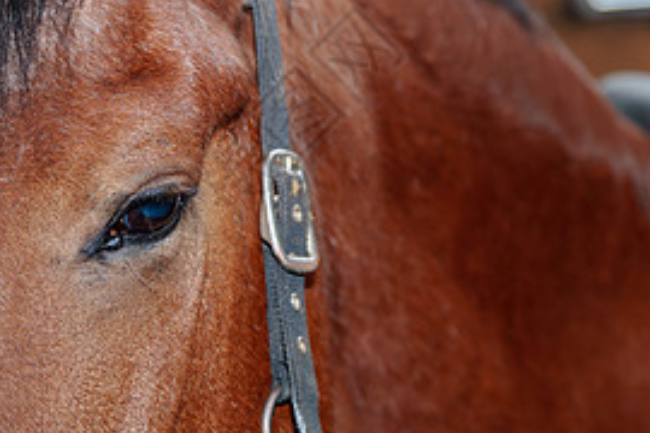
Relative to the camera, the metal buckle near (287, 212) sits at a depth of 68.3 cm.
